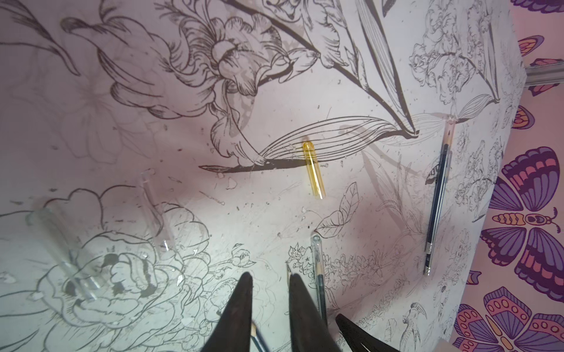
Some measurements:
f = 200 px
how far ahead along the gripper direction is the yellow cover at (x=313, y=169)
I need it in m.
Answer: Moving straight along its axis, the tool tip reaches the level of the yellow cover at (x=313, y=169) after 0.092 m.
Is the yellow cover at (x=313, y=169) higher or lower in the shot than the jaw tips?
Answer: The yellow cover at (x=313, y=169) is higher in the shot.
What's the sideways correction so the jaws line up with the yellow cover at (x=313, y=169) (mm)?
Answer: To line the gripper up with the yellow cover at (x=313, y=169), it needs to move 35 mm right.
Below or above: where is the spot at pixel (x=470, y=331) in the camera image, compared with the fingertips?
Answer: The spot at pixel (x=470, y=331) appears below the fingertips in the camera image.
